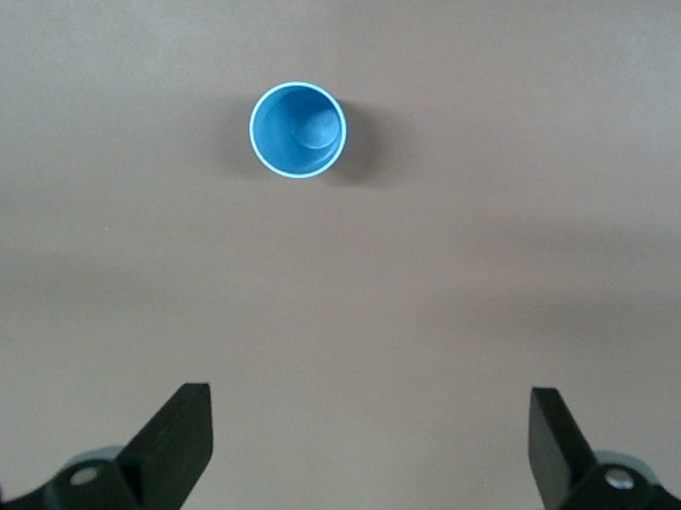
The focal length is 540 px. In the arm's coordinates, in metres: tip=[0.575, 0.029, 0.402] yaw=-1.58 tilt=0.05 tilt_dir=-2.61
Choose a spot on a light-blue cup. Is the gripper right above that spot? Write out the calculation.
Light-blue cup: pixel (297, 125)
Going straight down, the gripper lands at: (387, 199)
Error right in the picture ≈ -0.089 m
Error up in the picture ≈ 0.076 m
Picture right, in the arm's axes = (cos(yaw), sin(yaw)) = (cos(-1.58), sin(-1.58)) = (-0.009, -1.000)
Picture up, in the arm's axes = (-sin(yaw), cos(yaw)) = (1.000, -0.009)
Move = error right × picture right + error up × picture up = -0.089 × (-0.009, -1.000) + 0.076 × (1.000, -0.009) = (0.077, 0.088) m
Goal = tip + move = (0.575, 0.029) + (0.077, 0.088) = (0.652, 0.117) m
Length of the move = √(0.077² + 0.088²) = 0.117 m
Lined up (within 0.02 m)? 0.117 ≥ 0.02, so no
